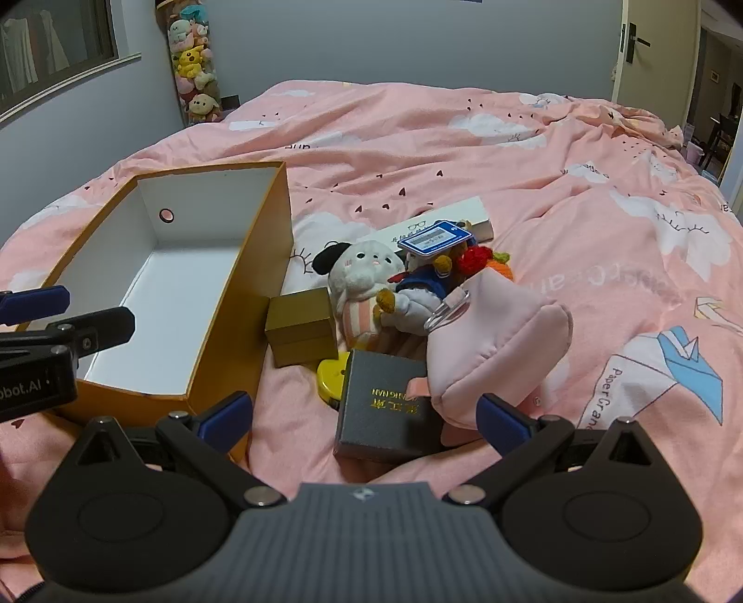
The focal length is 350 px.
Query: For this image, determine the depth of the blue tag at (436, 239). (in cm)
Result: 30.1
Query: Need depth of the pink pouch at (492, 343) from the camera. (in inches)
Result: 7.0
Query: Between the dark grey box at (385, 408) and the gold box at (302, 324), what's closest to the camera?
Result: dark grey box
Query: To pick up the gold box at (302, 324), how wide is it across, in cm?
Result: 6.4
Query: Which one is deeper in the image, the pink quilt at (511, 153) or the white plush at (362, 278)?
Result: pink quilt
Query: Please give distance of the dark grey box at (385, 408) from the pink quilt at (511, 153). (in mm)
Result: 593
